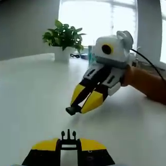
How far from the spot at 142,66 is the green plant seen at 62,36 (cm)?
My estimate is 182.9 cm.
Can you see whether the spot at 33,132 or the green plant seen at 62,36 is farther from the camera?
The green plant seen at 62,36 is further.
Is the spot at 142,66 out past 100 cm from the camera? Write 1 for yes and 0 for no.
1
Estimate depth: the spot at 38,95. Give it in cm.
It's roughly 27.9 cm from the lens.
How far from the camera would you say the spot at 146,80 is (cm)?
Approximately 30.3 cm.
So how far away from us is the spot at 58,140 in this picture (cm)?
It's roughly 9.1 cm from the lens.
